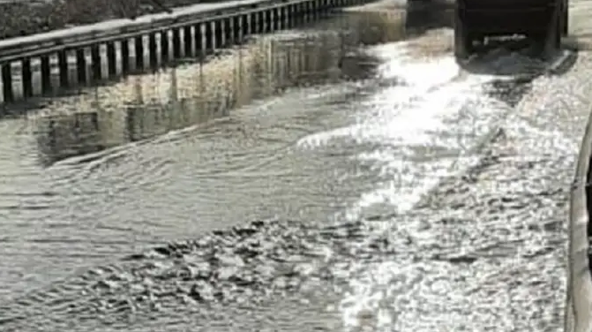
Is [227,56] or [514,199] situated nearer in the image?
[514,199]

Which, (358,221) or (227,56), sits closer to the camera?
(358,221)

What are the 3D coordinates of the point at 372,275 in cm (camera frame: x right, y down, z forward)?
(53, 75, 919)

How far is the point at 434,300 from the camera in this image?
856 cm

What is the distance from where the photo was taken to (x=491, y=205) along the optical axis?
36.7 feet

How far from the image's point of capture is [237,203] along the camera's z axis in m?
11.8

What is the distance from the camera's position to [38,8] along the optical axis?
47.3 metres

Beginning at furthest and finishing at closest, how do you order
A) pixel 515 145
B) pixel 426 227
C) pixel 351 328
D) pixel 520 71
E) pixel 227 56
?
pixel 227 56, pixel 520 71, pixel 515 145, pixel 426 227, pixel 351 328

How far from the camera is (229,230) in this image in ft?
35.2

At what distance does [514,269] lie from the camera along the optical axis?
9174 millimetres

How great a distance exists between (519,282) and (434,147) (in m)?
5.48

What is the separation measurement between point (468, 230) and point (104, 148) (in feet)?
20.8

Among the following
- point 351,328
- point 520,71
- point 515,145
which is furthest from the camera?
point 520,71

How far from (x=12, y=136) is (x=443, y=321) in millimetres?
10198

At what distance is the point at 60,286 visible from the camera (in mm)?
9191

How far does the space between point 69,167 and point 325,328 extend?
6.75m

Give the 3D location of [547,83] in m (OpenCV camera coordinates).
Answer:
(3.76, -1.23, 19.91)

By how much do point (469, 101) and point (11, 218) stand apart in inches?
326

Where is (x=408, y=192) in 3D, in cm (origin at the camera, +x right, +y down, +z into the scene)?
(100, 24, 1186)

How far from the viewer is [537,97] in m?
18.2

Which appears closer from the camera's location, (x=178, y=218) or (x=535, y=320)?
(x=535, y=320)

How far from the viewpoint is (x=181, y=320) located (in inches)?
328

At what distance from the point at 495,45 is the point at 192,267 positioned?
1777 cm
